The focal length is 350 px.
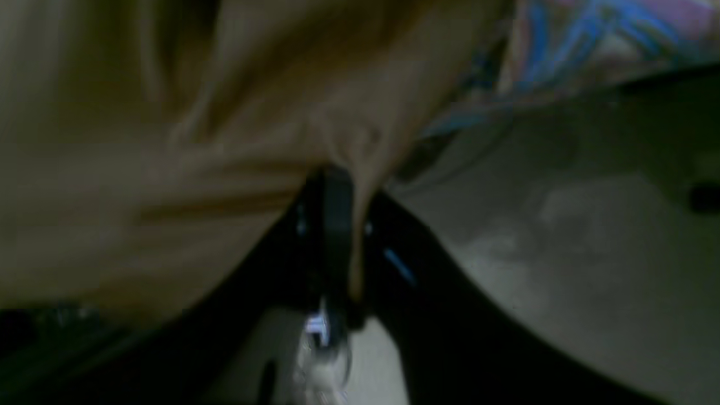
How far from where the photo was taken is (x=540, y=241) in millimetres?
138

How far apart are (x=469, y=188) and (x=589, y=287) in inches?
2.36

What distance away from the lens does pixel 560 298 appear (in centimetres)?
14.0

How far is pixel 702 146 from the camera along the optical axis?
12.6 cm

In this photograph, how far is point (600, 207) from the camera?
0.134 meters

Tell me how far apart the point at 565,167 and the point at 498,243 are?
37 mm

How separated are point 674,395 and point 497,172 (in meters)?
0.114

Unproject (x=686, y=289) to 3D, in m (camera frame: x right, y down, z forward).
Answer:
(0.121, 0.032, 0.134)

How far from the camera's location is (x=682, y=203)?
0.130 meters

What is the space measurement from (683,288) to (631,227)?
0.031 metres

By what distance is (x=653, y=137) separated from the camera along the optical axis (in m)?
0.128

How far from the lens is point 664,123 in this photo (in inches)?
4.98

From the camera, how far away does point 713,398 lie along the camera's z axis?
0.455 ft

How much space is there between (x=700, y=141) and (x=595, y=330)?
7.7cm

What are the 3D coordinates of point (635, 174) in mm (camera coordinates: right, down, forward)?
(99, -10, 130)

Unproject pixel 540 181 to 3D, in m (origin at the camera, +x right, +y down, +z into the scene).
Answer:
(0.067, -0.008, 0.135)

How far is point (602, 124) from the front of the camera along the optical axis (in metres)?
0.130

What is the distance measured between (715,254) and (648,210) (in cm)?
2.9
